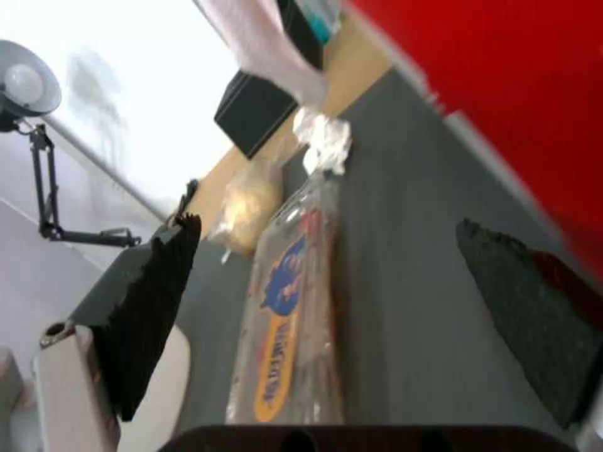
The point at [428, 209] sits two hundred forty-seven millimetres from the camera.
In this image, the depth of the point at [274, 69] is roughly one hundred twelve millimetres.
In this image, the depth of the point at [340, 347] is roughly two hundred forty-four millimetres.
Straight-line distance, the point at [100, 55] to the point at [274, 69]: eight hundred forty-eight millimetres.
The estimated depth of the point at [100, 55] from the camera is seven hundred forty-eight millimetres.
